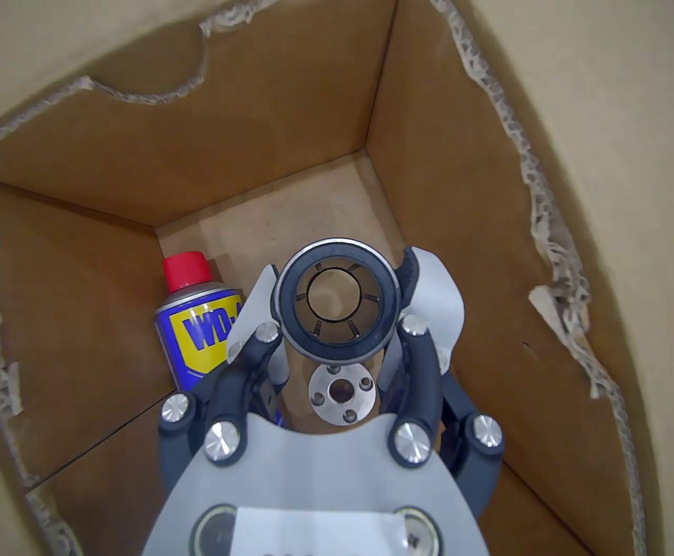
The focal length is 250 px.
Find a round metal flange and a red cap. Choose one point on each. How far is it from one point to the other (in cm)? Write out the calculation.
Round metal flange: pixel (338, 396), depth ~ 21.0 cm
Red cap: pixel (186, 269), depth ~ 19.1 cm
Difference in the image plane ~ 15.9 cm
Depth difference = 21.0 - 19.1 = 1.9 cm
Total distance = sqrt(difference in the image plane**2 + depth difference**2) = sqrt(15.9**2 + 1.9**2) = 16.0 cm
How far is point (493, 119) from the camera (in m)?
0.088
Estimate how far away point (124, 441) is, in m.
0.135
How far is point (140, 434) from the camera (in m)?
0.147
